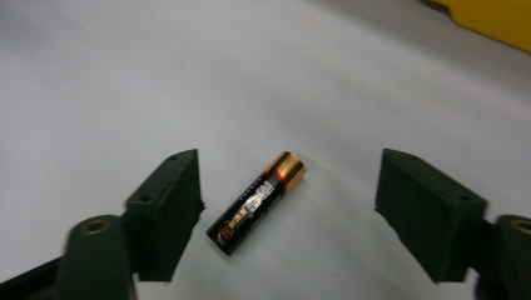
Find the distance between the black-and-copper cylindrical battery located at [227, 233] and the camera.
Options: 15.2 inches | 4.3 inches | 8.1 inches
4.3 inches
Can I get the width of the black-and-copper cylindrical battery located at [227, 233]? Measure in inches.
0.5 inches
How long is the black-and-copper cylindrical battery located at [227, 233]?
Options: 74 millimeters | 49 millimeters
49 millimeters
